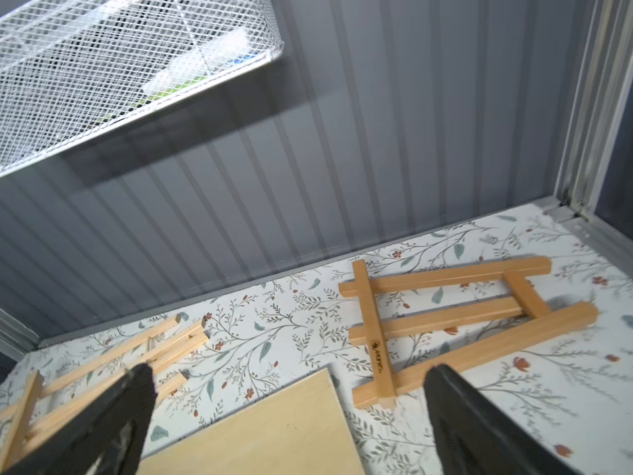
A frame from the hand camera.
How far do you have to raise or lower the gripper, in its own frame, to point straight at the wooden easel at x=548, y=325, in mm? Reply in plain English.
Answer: For the arm to point straight at the wooden easel at x=548, y=325, its up/down shift in the end effector's frame is 148mm down.
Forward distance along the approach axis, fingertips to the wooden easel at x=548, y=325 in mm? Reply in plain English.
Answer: Measured along the approach axis, the fingertips are short of the wooden easel at x=548, y=325 by 169mm.
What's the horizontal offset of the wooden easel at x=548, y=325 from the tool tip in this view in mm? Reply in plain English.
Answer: For the fingers to line up with the wooden easel at x=548, y=325, the hand should shift 282mm to the right.
